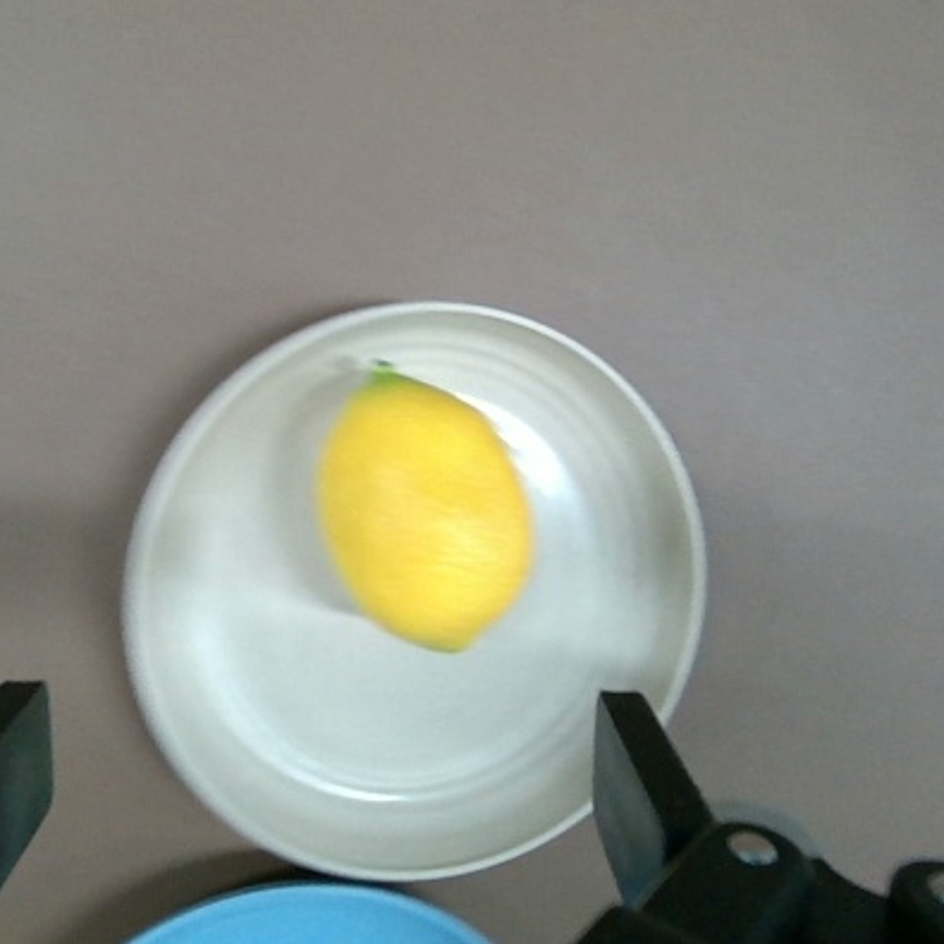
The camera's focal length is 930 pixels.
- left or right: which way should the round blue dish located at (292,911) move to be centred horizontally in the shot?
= right
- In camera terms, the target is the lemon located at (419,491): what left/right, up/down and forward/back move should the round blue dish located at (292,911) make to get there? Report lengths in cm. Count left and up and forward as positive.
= -3.9, 14.1, -4.0
